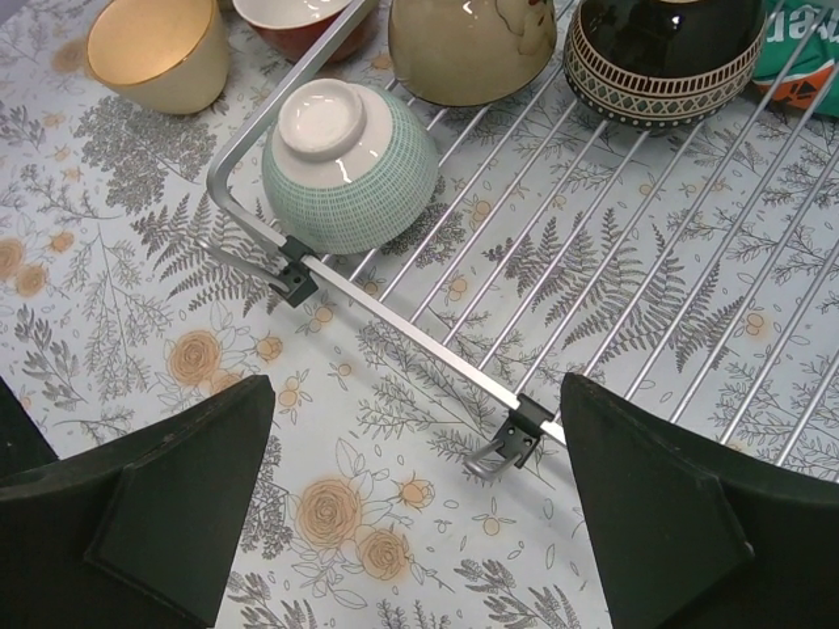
Tell me whether the fern-print table cover at (371, 531) is left or right of the end effector.
Answer:
left
How much do the fingers need to go left or right to get in line with the tan bowl at (155, 51)? [metres]
Answer:
left by 0.208 metres
To grab the black patterned bowl at (650, 64), do I steer left or right?
Answer:
right
